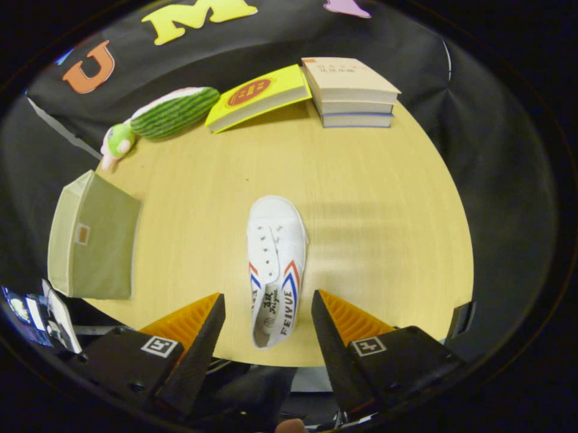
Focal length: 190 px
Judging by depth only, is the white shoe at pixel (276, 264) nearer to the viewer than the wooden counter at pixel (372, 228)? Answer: yes
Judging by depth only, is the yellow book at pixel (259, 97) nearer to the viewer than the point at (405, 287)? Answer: no
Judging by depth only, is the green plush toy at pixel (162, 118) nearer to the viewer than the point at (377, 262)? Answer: no
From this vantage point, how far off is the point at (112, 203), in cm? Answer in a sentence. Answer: The point at (112, 203) is at a depth of 27.5cm.
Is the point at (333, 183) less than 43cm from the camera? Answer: yes
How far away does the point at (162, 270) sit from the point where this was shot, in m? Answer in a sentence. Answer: In this image, the depth of the point at (162, 270) is roughly 0.308m.
